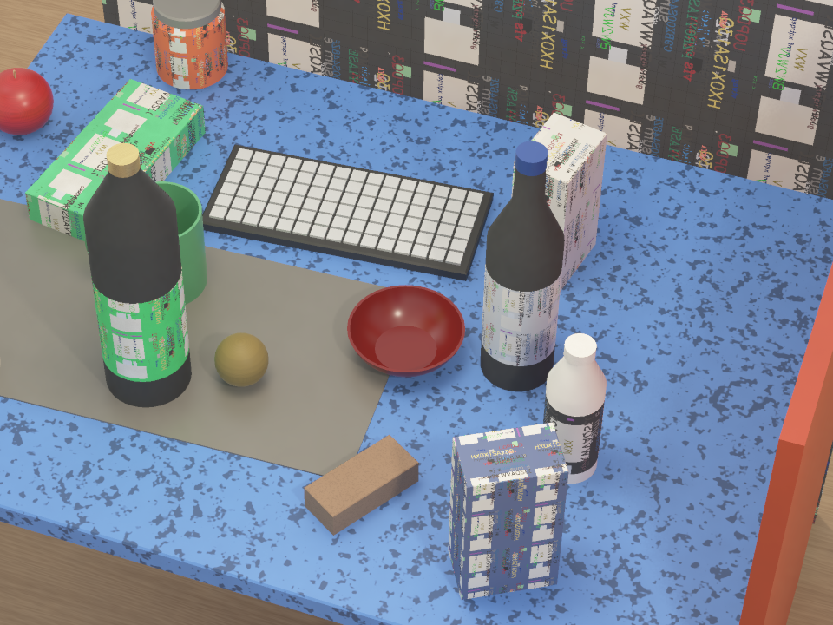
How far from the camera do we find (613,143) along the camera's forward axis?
2.627 meters

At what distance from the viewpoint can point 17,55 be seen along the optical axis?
11.965 feet

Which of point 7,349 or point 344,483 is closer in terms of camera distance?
point 344,483

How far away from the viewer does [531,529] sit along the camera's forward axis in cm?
199.0

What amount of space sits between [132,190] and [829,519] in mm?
1360

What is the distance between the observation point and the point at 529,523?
1982mm

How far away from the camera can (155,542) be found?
2.091m

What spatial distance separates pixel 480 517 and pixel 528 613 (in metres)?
0.135

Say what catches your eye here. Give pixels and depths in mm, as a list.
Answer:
- box (119,121): 2430 mm
- keyboard (348,212): 2376 mm

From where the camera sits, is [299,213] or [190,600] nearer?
[299,213]

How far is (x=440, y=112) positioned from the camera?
2.513 metres

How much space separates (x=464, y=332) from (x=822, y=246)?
42.9 cm

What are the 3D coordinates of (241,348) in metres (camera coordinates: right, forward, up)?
(-0.176, 2.187, -0.036)

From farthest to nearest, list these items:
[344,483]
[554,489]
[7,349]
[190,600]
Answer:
[190,600]
[7,349]
[344,483]
[554,489]

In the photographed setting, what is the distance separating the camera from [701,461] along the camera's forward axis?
2168 millimetres

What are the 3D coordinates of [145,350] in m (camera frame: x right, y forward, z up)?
(-0.267, 2.140, -0.037)

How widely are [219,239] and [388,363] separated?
0.858 feet

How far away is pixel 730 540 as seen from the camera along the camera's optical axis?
2.102 m
